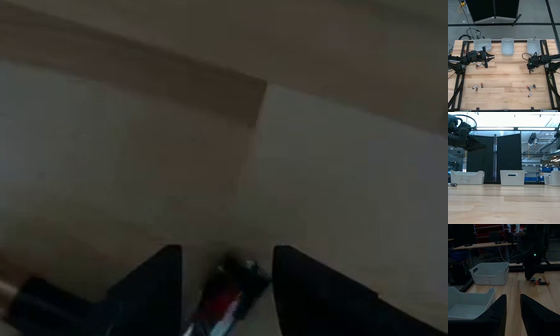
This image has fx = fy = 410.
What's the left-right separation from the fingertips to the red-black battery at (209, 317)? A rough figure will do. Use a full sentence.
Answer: The left/right gap between the gripper fingers and the red-black battery at (209, 317) measures 5 mm left.
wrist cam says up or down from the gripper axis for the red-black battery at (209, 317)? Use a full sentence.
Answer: For pointing at the red-black battery at (209, 317), the required shift in the wrist image is down.
